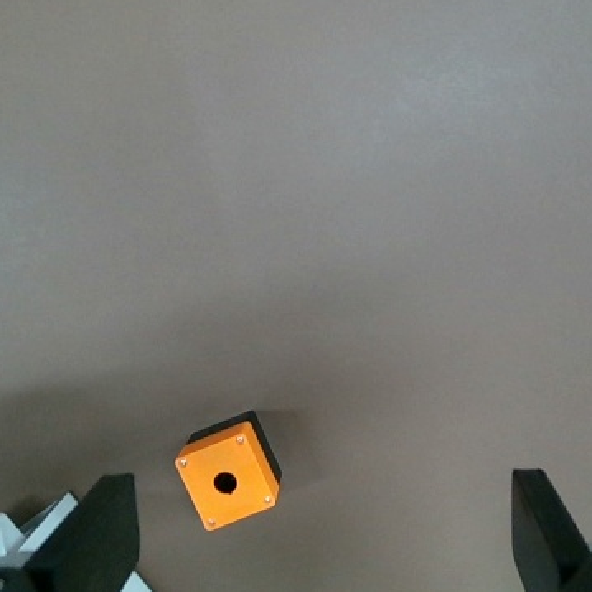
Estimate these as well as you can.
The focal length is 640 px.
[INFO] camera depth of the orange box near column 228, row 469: 59.7 cm.
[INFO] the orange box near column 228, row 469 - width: 8.5 cm.
